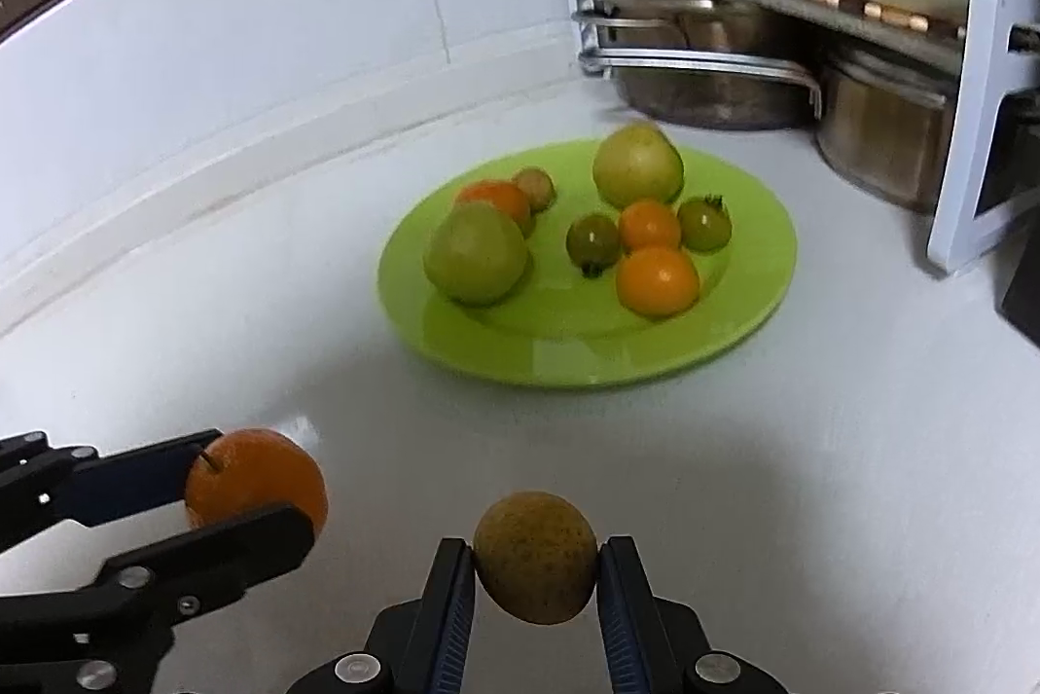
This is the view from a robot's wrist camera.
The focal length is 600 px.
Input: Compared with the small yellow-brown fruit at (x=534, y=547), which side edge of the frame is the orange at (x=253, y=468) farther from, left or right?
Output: right
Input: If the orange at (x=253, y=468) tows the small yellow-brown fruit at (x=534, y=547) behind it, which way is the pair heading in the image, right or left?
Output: left
